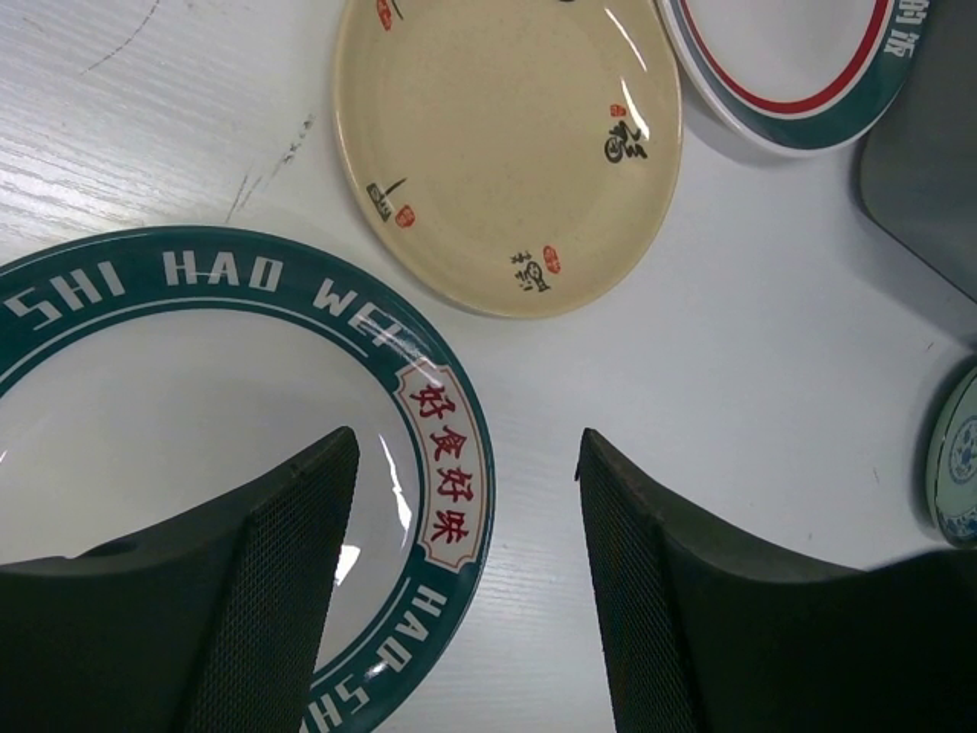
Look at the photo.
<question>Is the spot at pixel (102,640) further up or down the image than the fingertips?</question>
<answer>down</answer>
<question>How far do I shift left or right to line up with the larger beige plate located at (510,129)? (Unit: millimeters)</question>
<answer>right by 13 millimeters</answer>
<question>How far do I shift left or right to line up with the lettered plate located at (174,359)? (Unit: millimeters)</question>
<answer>left by 96 millimeters</answer>
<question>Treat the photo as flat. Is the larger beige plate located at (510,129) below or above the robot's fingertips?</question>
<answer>above</answer>
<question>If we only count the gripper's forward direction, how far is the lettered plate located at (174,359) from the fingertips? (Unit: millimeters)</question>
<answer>approx. 42 millimeters</answer>
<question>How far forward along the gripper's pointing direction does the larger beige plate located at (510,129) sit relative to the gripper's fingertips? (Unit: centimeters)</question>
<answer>approx. 14.2 centimeters</answer>
